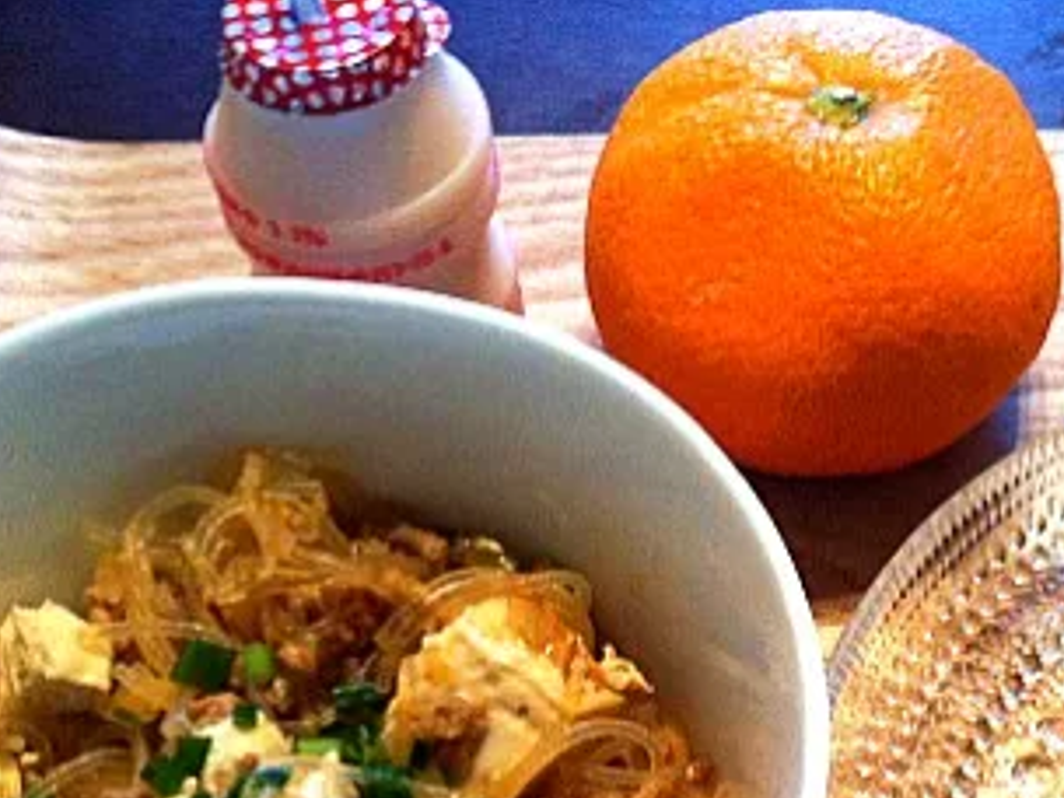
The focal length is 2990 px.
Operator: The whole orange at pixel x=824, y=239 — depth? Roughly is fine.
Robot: 45 cm
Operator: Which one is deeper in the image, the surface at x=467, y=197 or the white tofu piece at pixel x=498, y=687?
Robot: The surface at x=467, y=197
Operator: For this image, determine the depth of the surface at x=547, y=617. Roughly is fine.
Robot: 42 cm
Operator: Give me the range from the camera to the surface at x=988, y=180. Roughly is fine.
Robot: 46 cm
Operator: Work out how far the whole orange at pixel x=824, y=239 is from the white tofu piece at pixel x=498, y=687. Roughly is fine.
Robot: 10 cm
